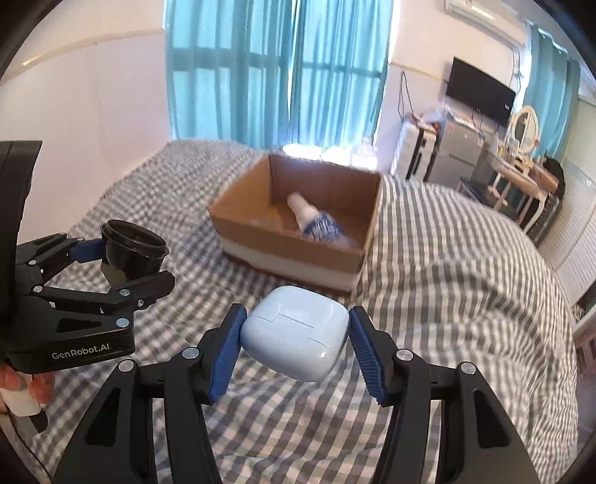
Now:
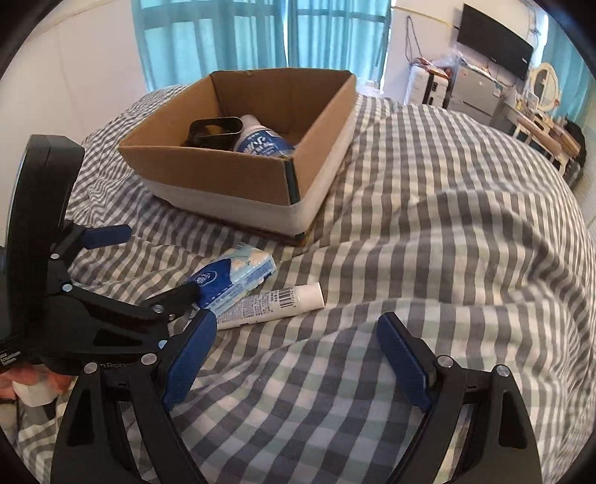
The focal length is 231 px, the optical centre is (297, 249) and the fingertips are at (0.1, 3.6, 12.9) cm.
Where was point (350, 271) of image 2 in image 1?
[385, 312]
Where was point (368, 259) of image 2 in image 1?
[395, 304]
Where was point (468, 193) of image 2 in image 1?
[450, 262]
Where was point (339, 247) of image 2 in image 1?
[377, 298]
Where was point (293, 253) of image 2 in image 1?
[345, 301]
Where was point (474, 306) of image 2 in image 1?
[453, 324]
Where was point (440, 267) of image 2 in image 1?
[434, 306]
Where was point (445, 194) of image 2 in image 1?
[436, 264]
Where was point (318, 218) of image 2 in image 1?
[360, 280]
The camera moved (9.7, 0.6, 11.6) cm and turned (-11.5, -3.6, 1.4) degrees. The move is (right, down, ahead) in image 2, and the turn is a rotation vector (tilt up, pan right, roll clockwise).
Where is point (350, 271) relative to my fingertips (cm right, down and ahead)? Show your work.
In image 1: (385, 312)
Lens distortion: too large to triangulate
Depth ≈ 17.2 cm
Right of the camera = (x - centre x) * depth / focal length = (350 - 297) * 17.2 / 231 = 3.9 cm
Down from the camera = (y - centre y) * depth / focal length = (271 - 249) * 17.2 / 231 = 1.6 cm
From the fingertips = (right, down, depth) - fingertips = (3.9, 1.6, 17.2) - (0.1, 3.6, 12.9) = (3.8, -2.0, 4.3) cm
Between the fingers? no
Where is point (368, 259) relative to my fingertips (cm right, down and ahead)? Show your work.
In image 1: (395, 304)
Lens distortion: too large to triangulate
Depth ≈ 16.7 cm
Right of the camera ≈ 5.3 cm
Down from the camera ≈ 0.7 cm
From the fingertips = (right, down, depth) - fingertips = (5.3, 0.7, 16.7) - (0.1, 3.6, 12.9) = (5.2, -2.9, 3.8) cm
Between the fingers? no
